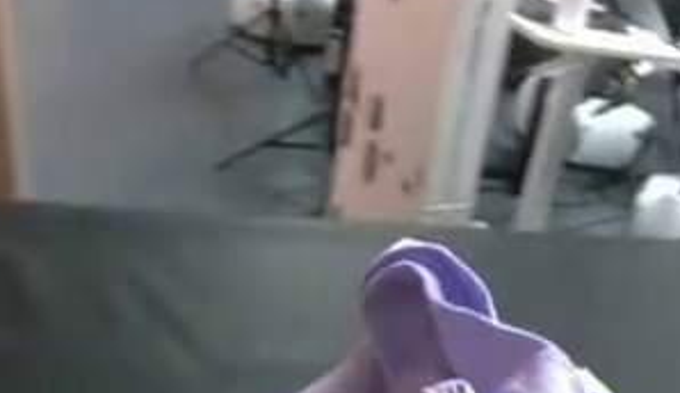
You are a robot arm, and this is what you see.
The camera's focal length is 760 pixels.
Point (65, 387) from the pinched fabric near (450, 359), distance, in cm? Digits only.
28.7

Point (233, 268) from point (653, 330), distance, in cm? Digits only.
33.6

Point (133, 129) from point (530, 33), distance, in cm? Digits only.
172.0

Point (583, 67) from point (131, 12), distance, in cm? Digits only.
293.4

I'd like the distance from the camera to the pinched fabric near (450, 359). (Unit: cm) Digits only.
24.0

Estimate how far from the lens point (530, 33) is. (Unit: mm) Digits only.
1441

